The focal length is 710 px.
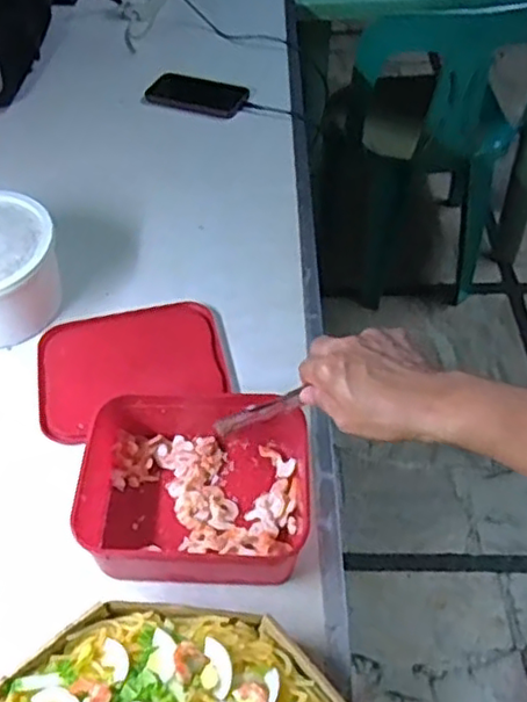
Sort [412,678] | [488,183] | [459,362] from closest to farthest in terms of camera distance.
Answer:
[412,678] → [459,362] → [488,183]

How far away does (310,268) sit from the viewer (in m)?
0.85

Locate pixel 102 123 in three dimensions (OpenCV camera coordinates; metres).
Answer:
(-0.255, -0.361, 1.095)

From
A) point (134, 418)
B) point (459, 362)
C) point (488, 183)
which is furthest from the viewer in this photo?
point (488, 183)

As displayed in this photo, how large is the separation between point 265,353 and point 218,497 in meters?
0.18

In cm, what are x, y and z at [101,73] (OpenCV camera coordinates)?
(-28.0, -48.1, 119.1)

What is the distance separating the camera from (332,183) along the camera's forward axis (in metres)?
1.93

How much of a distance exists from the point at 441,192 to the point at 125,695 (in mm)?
1718

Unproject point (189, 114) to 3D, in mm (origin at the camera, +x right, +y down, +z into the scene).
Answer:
(-116, -372, 1091)

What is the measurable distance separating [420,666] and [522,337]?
0.79 metres

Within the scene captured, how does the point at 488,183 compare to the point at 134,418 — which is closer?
the point at 134,418

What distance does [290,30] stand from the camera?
1.25 meters

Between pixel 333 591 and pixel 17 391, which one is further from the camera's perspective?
pixel 17 391

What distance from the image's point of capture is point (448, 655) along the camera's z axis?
1264mm

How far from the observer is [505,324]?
1703 millimetres

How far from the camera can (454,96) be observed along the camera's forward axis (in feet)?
4.50

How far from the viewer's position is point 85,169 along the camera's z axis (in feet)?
3.25

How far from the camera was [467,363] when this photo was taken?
165.3cm

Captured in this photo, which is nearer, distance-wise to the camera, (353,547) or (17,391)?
(17,391)

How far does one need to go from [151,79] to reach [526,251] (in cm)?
110.4

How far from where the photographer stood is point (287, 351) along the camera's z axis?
76.6 centimetres

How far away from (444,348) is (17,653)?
125.9 centimetres

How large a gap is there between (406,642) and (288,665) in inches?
32.20
